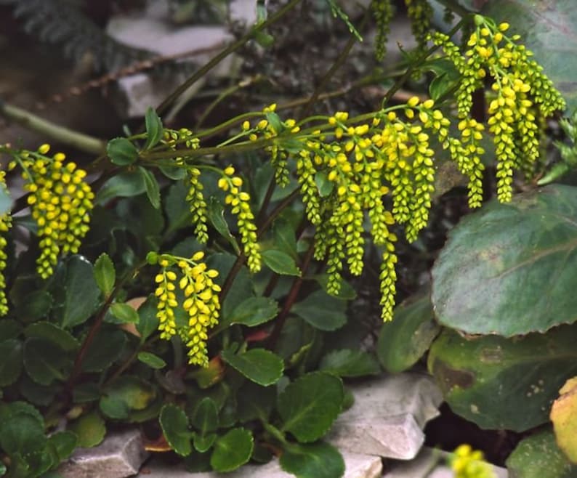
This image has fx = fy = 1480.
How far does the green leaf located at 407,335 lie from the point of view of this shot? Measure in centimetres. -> 78.3 centimetres
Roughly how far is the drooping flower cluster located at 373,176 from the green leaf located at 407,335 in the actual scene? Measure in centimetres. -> 15.4 centimetres
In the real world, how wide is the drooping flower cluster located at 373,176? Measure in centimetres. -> 6.7 centimetres
